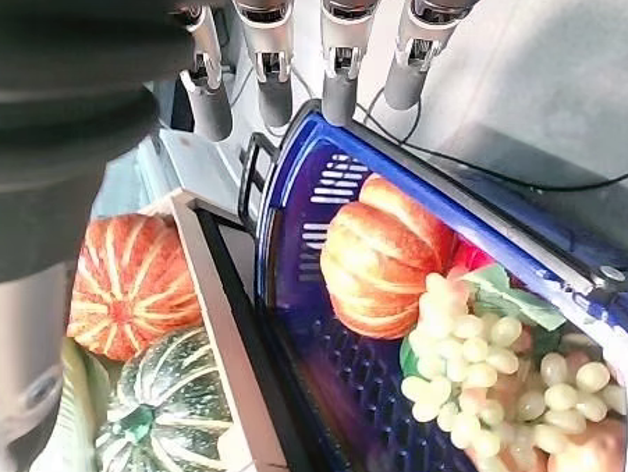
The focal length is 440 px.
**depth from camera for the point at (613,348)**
229 mm

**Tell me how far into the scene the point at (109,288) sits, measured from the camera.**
570 mm

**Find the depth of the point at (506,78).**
672 mm

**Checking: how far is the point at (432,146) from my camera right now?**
801 mm

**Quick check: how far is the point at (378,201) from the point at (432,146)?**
358 mm

